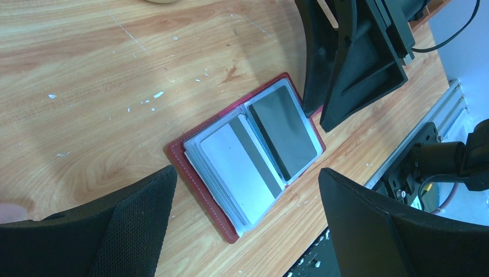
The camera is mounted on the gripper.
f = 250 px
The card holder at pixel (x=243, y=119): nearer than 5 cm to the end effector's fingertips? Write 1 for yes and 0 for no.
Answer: 0
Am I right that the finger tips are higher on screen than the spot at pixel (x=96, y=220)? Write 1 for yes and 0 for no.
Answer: 1
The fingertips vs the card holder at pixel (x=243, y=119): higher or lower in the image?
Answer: lower
